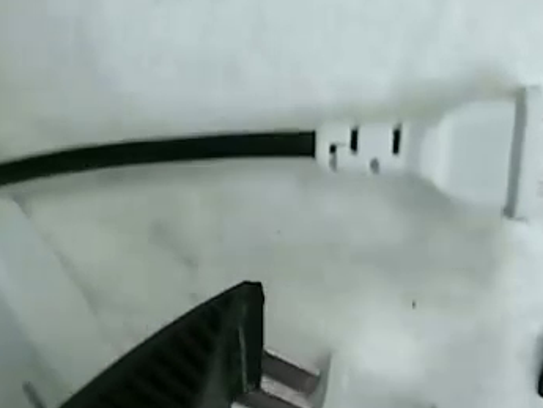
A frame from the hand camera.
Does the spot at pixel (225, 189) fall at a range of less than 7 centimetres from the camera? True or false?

false

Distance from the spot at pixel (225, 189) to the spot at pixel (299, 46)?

3.1 centimetres

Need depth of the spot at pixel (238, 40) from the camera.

13.4 centimetres

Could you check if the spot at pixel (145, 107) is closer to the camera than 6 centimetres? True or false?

false

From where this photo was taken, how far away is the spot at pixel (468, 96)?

13.0 centimetres

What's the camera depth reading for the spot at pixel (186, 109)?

13.8 centimetres

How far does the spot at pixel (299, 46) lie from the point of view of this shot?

13.2 centimetres

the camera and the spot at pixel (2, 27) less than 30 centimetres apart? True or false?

true

